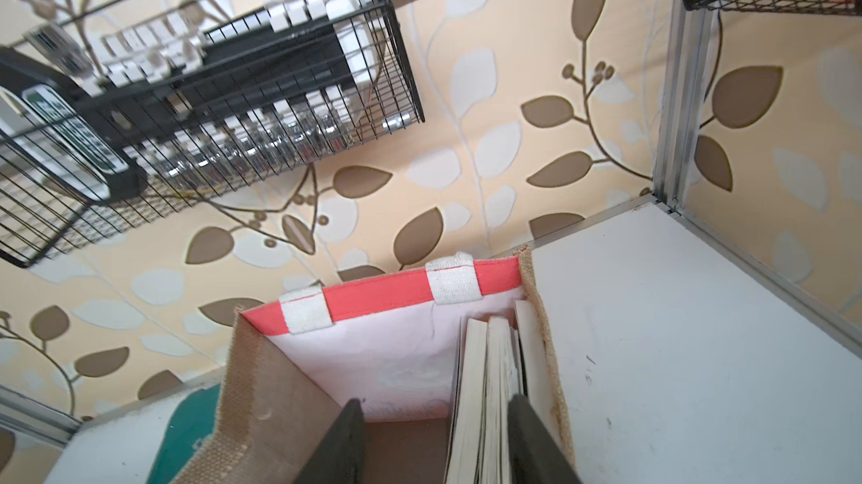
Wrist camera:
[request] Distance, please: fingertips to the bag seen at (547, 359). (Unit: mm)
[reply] 123
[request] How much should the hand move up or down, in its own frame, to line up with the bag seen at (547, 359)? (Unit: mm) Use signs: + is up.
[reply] -62
